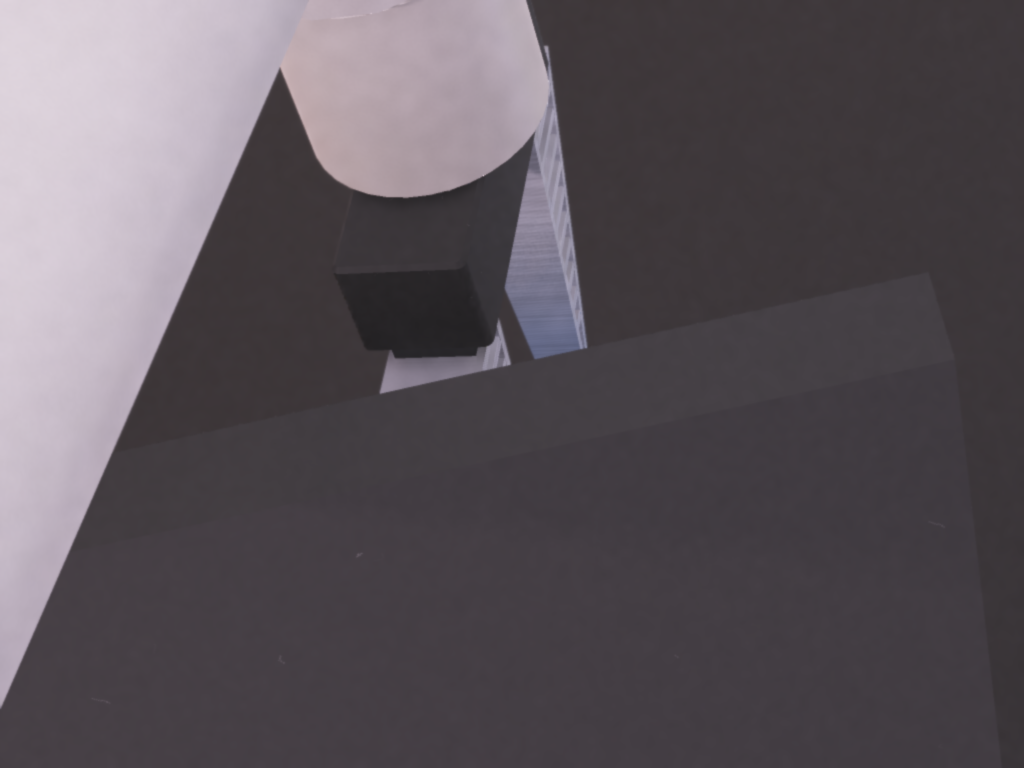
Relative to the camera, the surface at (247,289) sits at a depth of two hundred forty-five centimetres.
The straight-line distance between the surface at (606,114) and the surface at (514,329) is thirty centimetres.
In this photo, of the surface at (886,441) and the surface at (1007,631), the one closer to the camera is the surface at (886,441).
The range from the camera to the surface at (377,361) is two hundred thirty-four centimetres.
